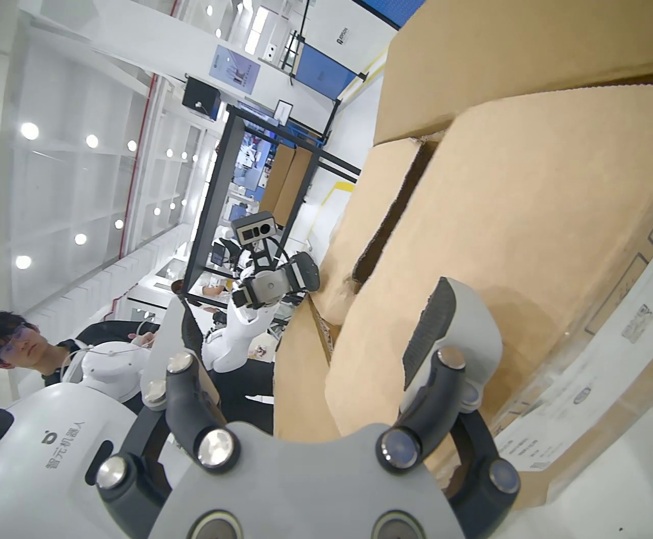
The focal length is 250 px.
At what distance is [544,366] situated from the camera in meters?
0.10

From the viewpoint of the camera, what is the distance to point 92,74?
326.9 cm

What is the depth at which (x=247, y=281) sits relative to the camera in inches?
14.20

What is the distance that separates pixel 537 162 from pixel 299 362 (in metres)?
0.28

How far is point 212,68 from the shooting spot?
3.08 metres

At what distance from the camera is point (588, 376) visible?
0.11 metres

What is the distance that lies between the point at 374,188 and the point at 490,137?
0.15m

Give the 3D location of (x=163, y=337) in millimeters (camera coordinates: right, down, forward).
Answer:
(-60, 25, 93)

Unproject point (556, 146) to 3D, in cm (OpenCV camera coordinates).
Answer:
(10.5, -5.7, 10.4)

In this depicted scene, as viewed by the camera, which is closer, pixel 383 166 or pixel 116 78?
pixel 383 166

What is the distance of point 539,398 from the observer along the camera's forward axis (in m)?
0.11

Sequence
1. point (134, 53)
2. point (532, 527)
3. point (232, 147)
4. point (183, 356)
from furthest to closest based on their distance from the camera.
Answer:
point (134, 53) > point (232, 147) > point (532, 527) > point (183, 356)

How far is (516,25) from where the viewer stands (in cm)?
12.1

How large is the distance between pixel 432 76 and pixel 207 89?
406.4 centimetres

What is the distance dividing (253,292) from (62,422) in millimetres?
365

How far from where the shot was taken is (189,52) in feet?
9.78

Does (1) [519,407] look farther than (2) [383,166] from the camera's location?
No

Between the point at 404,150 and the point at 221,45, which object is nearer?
the point at 404,150

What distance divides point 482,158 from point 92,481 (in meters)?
0.61

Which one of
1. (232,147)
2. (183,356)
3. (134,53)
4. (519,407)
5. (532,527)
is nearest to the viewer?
(183,356)

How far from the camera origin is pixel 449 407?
0.07 meters

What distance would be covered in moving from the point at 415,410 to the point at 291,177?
0.95 metres

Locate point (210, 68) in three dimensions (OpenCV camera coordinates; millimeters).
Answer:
(-1476, -2673, 3078)
